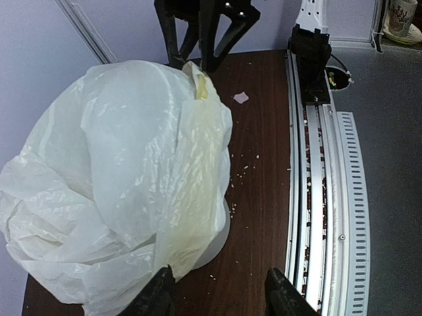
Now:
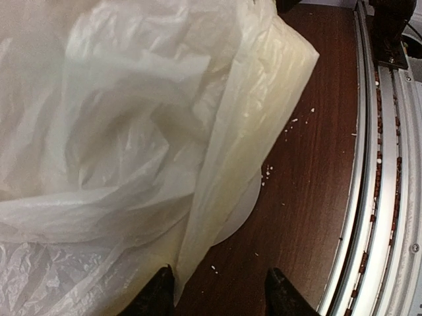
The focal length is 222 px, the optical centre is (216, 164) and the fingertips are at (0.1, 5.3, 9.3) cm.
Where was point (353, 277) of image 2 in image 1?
[302, 263]
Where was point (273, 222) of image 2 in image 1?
[242, 239]
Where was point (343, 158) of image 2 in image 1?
[282, 188]
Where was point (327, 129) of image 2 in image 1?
[269, 169]
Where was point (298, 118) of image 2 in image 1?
[248, 165]
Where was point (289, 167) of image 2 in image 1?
[247, 202]
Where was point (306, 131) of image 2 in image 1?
[255, 174]
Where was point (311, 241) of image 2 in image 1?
[269, 247]
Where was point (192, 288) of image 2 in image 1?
[201, 291]
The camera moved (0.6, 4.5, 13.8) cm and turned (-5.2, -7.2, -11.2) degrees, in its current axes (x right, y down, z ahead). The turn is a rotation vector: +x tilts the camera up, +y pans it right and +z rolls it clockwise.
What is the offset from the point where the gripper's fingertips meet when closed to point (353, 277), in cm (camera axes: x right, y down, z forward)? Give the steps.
In image 1: (302, 263)
Lens distortion: too large to triangulate
Depth ≈ 18.4 cm
Right of the camera ≈ 14.6 cm
Down from the camera ≈ 12.0 cm
From the fingertips = (right, down, depth) - fingertips = (14.6, 12.0, 18.4) - (0.1, 5.3, 9.3) = (14.5, 6.7, 9.1) cm
If I closed now, would that point be between the fingertips? no
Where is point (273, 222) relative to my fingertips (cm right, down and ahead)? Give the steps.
In image 1: (242, 239)
Lens distortion: small
With the camera's turn undone = (242, 239) rotated by (5.2, 7.2, 11.2) degrees = (256, 225)
Parallax in x = 256 - 273 = -17 px
Pixels from centre = 256 - 216 = 40 px
Depth = (focal length × move right - pixels from centre × move ahead) / parallax = (222 × 0.6 - 40 × 13.8) / (-17) = (133.2 - 552) / (-17) = -418.8 / (-17) = 24.6 cm
Right of the camera ≈ 6.6 cm
Down from the camera ≈ 6.7 cm
From the fingertips = (right, down, depth) - fingertips = (6.6, 6.7, 24.6) - (0.1, 5.3, 9.3) = (6.5, 1.4, 15.3) cm
If I closed now, would that point be between the fingertips? no
